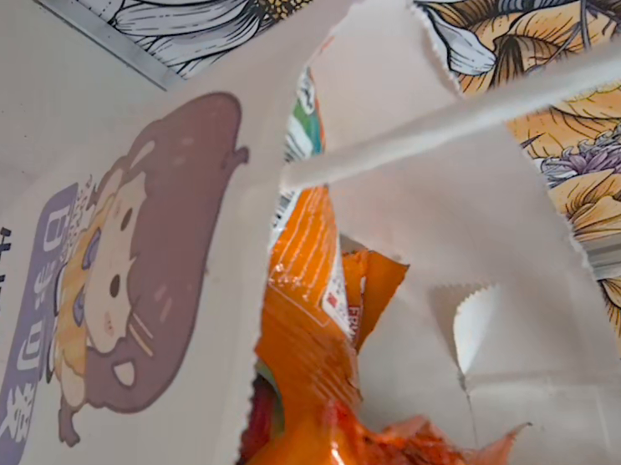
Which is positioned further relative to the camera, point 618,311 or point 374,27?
point 618,311

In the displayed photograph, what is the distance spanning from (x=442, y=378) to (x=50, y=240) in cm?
16.4

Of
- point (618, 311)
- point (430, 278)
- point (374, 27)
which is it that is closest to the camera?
point (374, 27)

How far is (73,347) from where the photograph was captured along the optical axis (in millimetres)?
128

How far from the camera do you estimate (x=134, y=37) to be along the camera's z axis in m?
0.468

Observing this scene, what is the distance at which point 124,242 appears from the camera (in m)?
0.123

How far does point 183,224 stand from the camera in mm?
110

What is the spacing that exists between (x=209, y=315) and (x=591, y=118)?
23.34 inches

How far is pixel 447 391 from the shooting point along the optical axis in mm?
245

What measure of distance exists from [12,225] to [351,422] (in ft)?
0.494

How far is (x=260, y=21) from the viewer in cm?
46.9

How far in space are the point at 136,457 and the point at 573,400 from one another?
0.602 ft

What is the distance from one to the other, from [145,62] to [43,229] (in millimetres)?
331

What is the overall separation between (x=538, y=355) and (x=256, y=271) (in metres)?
0.174

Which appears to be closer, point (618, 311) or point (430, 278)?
point (430, 278)

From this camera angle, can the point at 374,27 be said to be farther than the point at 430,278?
No

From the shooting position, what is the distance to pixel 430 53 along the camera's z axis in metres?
0.154

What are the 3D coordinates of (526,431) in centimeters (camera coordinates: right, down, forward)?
(7.8, 7.2, 23.6)

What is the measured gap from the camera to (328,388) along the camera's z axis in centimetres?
15.5

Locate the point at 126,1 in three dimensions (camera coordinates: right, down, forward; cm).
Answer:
(-14.7, -17.0, 43.6)

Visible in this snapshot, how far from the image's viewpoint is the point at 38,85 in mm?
358

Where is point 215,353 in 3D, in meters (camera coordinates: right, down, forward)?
(-0.016, 0.019, 0.091)

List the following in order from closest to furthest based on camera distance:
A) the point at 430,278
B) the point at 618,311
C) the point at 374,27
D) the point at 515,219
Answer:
the point at 374,27
the point at 515,219
the point at 430,278
the point at 618,311
